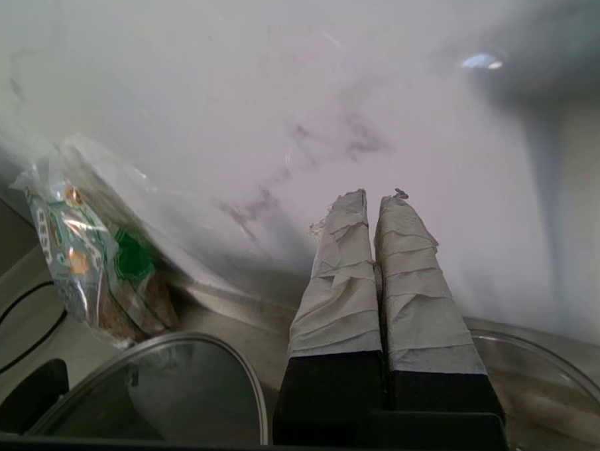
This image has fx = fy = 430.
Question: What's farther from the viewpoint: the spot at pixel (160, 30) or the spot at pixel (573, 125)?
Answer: the spot at pixel (160, 30)

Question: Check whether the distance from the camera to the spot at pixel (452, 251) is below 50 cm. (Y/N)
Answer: Y

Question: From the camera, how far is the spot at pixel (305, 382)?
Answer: around 7.5 cm

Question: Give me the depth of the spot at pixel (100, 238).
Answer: around 48.2 cm

